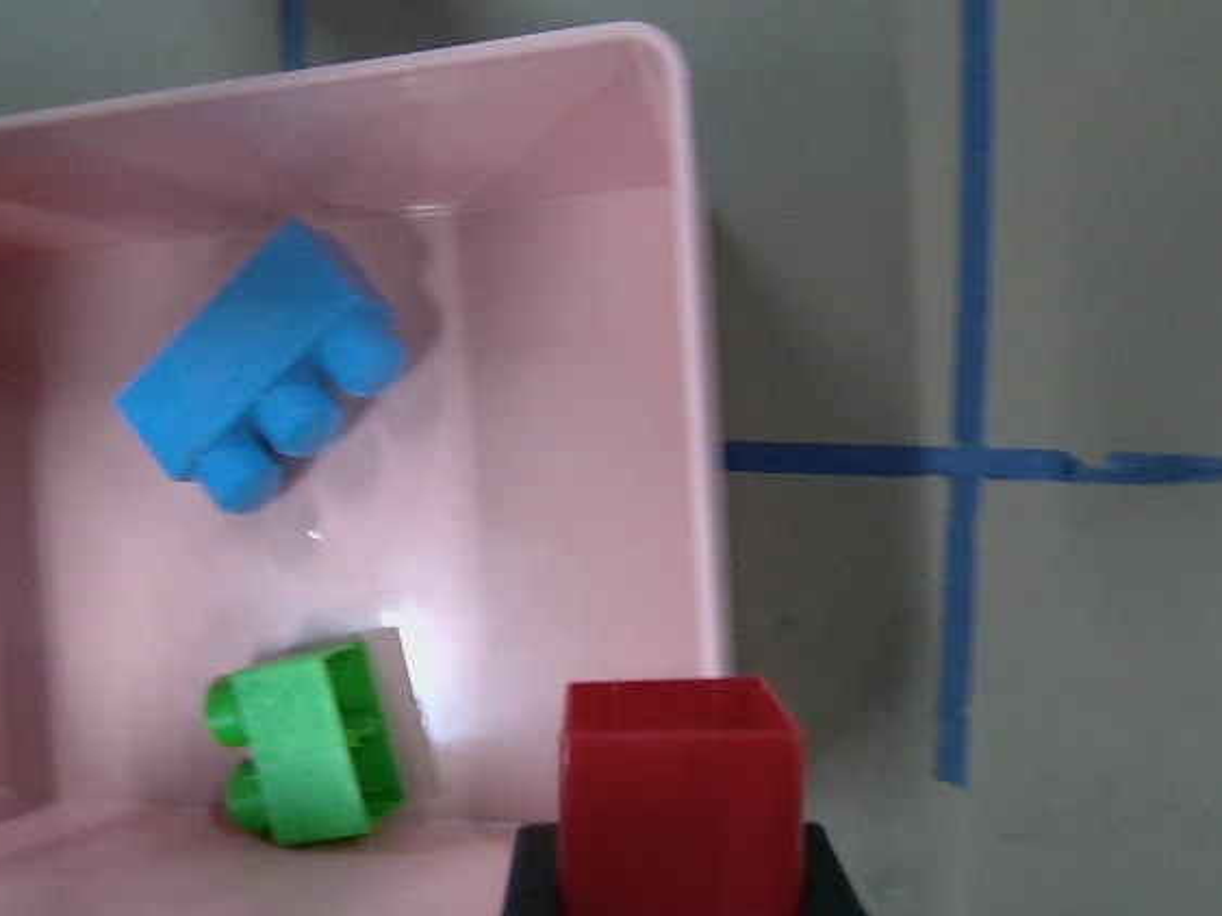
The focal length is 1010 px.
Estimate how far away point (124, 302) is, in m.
0.39
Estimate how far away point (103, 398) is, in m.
0.40
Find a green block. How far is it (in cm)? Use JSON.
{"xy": [322, 780], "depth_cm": 34.4}
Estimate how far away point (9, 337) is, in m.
0.41
